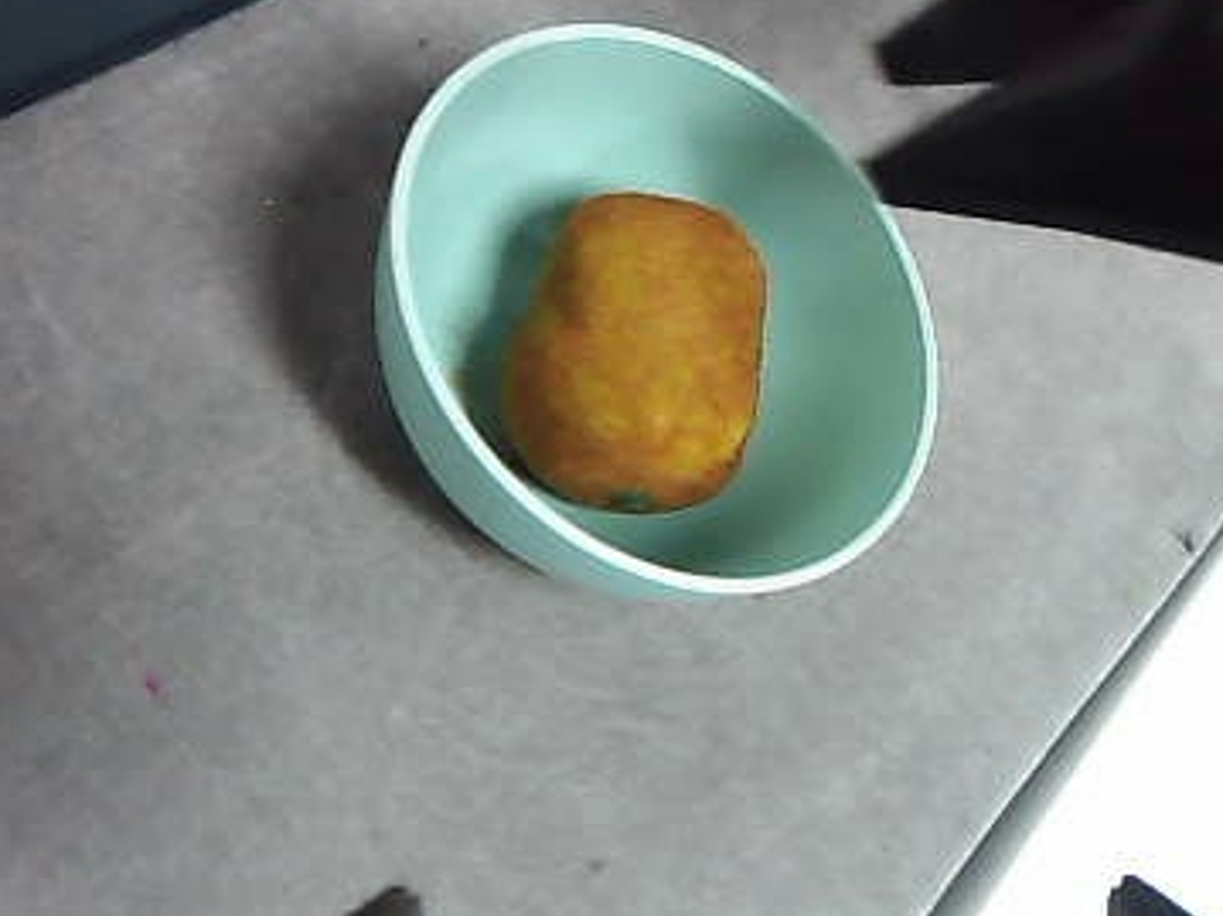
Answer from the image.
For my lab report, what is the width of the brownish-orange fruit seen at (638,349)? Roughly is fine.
Around 51 millimeters, I'd say.
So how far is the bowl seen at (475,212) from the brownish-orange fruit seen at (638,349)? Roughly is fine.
Straight line: 55 millimeters.
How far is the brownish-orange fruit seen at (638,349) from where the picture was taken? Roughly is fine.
Approximately 307 millimeters.
